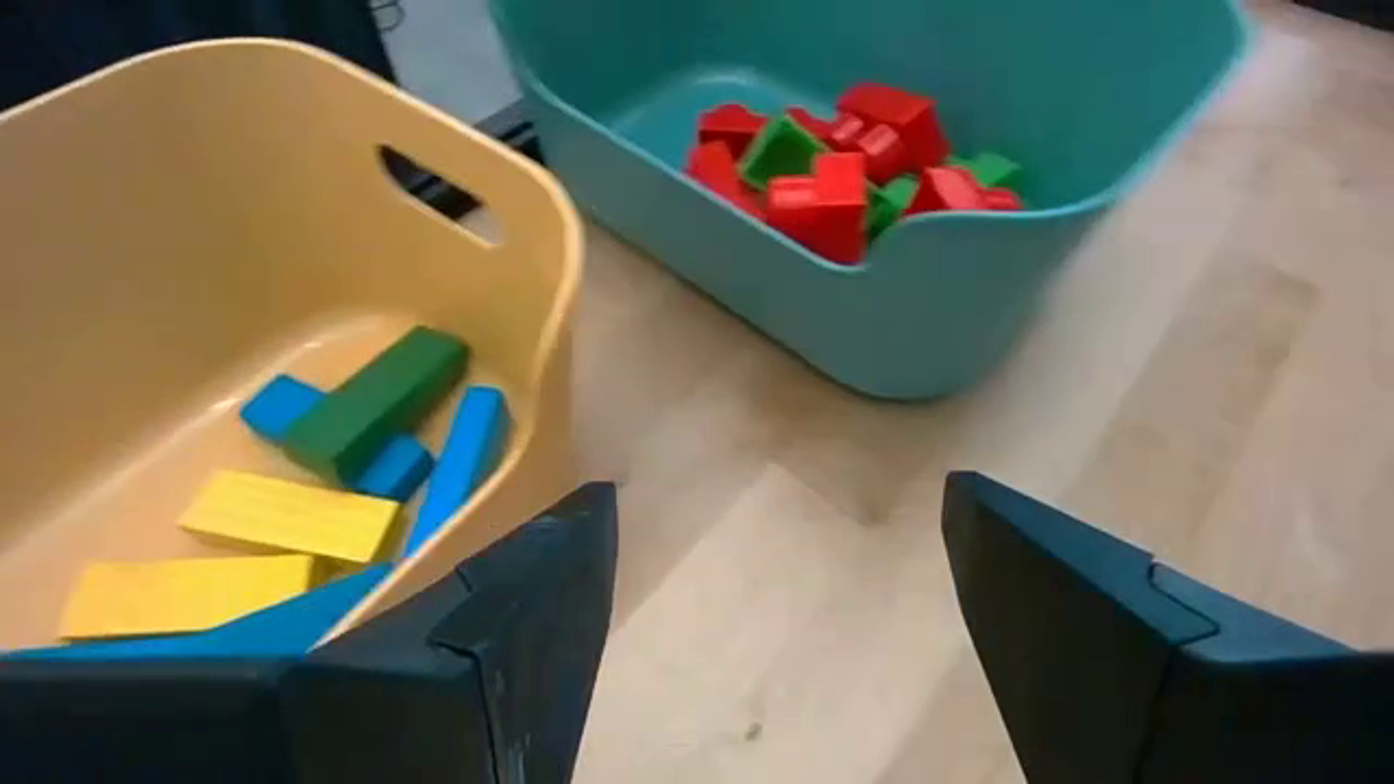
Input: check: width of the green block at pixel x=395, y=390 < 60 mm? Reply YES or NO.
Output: YES
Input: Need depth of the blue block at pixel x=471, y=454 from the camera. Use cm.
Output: about 25.3 cm
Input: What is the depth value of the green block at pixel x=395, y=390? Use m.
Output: about 0.267 m
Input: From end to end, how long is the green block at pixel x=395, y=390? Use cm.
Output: about 7.2 cm
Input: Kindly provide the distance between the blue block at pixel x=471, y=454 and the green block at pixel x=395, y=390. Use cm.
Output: about 4.3 cm
